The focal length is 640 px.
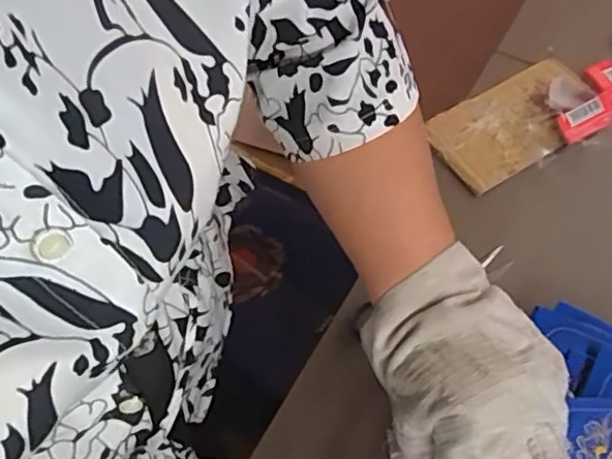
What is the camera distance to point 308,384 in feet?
1.71

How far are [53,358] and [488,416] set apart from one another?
21.9 centimetres

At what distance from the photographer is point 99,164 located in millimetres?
212

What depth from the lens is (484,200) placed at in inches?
22.88

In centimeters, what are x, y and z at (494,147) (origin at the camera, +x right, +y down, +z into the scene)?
(18.1, -7.9, 61.2)

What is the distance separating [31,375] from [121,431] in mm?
154

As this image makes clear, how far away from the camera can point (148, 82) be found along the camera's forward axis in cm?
22.6

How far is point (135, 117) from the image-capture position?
0.736 ft

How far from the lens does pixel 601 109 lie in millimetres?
591

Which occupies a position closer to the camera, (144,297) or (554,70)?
(144,297)

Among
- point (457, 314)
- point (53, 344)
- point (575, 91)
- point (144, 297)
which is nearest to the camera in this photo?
point (53, 344)

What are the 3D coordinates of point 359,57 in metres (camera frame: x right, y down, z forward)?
(0.030, -0.094, 0.358)

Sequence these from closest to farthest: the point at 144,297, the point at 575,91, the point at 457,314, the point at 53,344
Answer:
the point at 53,344, the point at 144,297, the point at 457,314, the point at 575,91

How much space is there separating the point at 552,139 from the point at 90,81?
505 millimetres

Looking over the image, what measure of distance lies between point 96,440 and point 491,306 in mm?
228

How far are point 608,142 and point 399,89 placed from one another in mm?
311

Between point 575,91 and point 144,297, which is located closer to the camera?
point 144,297

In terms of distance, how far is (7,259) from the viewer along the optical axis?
0.677ft

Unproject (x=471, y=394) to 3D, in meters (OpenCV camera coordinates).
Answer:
(0.089, 0.088, 0.336)

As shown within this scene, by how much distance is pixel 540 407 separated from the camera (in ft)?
1.12

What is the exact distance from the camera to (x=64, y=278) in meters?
0.22

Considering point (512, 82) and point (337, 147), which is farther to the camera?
point (512, 82)

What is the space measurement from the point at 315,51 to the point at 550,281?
31.0 centimetres
